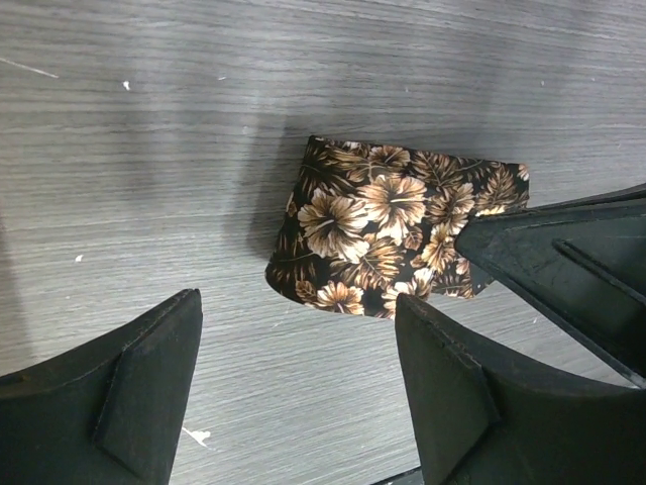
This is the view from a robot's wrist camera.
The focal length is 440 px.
Q: Quick one: depth of the point at column 335, row 246? (Unit: centimetres)
A: 17.3cm
Q: Can you tell how far the point at column 159, row 179 is from the camera? (Unit: centimetres)
A: 17.8cm
Q: camera distance: the point at column 377, row 39 less than the point at column 455, row 101? True or false?
A: true
Q: Estimate the extra distance from the camera to the point at column 318, row 451 compared with the point at column 477, row 84. (Unit: centimetres)
A: 6.1cm
